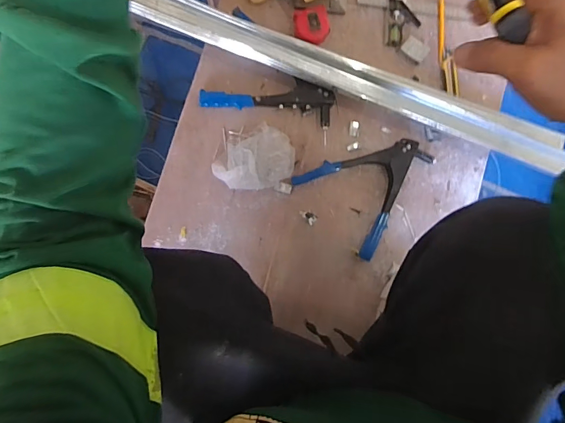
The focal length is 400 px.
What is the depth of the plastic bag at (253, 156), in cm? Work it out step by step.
Opposite edges: (212, 162), (295, 162)
True size ~ 15.0 cm
Size in pixels = 295 - 212 = 83 px
Depth = focal length * true size / size in pixels = 400 * 15.0 / 83 = 72.3 cm
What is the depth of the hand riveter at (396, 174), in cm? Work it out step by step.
Opposite edges: (290, 183), (433, 158)
True size ~ 28.1 cm
Size in pixels = sqrt((433 - 290)**2 + (183 - 158)**2) = 145 px
Depth = focal length * true size / size in pixels = 400 * 28.1 / 145 = 77.5 cm
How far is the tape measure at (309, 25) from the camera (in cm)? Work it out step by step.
Opposite edges: (317, 5), (317, 45)
True size ~ 7.7 cm
Size in pixels = 45 - 5 = 40 px
Depth = focal length * true size / size in pixels = 400 * 7.7 / 40 = 77.0 cm
